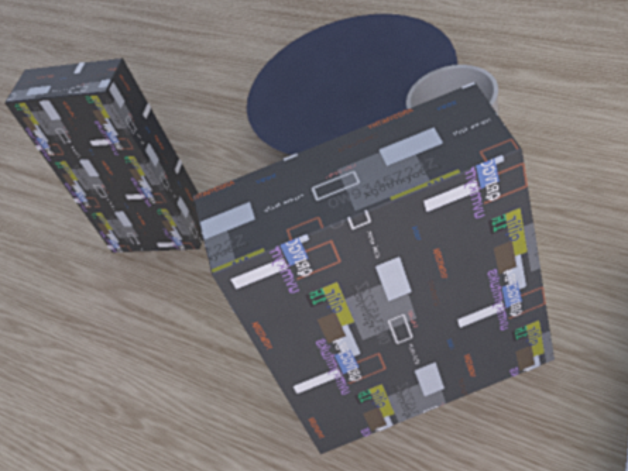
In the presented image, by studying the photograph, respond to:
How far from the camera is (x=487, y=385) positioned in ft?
1.86

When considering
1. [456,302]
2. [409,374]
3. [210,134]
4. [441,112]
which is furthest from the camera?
[210,134]

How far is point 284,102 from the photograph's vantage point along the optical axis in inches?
32.24

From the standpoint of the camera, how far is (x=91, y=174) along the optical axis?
68.1 centimetres

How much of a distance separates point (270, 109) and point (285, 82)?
41mm

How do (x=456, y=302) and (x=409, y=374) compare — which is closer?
(x=456, y=302)

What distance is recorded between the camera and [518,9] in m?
0.82

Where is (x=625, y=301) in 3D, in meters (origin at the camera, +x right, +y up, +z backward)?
(0.212, -0.045, -0.581)

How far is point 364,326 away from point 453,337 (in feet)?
0.21

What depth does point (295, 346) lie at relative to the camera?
488 mm

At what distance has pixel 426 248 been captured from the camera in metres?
0.46

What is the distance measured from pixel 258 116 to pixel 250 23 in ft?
0.60

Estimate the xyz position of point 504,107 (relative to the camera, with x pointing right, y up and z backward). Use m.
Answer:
(0.164, 0.110, -0.739)

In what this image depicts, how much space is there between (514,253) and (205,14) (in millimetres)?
607

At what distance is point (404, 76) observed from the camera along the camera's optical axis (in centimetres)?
79.9

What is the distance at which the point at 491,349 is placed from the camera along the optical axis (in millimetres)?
540

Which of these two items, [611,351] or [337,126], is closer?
[611,351]

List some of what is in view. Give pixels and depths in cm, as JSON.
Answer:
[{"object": "box", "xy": [109, 154], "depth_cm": 65.8}, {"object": "plate", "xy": [343, 78], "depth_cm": 82.3}]
